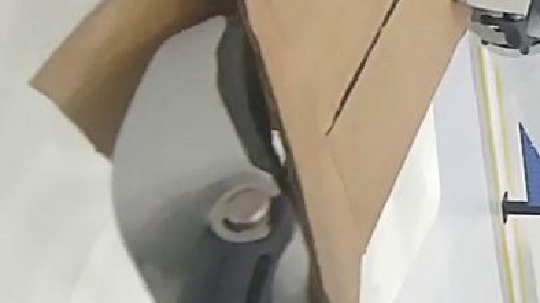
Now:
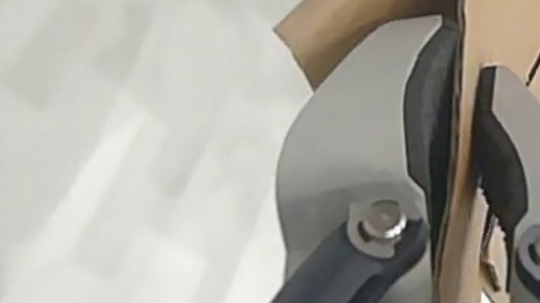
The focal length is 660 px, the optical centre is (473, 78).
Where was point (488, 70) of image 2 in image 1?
moved
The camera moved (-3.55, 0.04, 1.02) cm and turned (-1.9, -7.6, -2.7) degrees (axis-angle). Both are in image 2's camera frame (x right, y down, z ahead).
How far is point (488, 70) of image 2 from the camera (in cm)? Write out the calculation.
In image 1: it moved, so can't triangulate
Depth by eye ~ 12.4 cm
